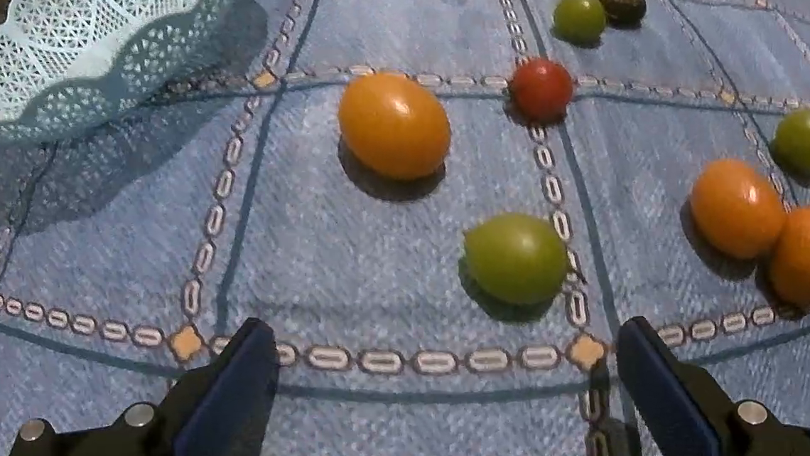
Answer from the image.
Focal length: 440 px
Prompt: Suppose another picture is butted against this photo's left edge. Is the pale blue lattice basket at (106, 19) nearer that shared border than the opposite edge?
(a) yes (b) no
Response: (a) yes

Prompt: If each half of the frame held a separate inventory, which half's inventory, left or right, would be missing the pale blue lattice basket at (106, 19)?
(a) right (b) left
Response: (a) right

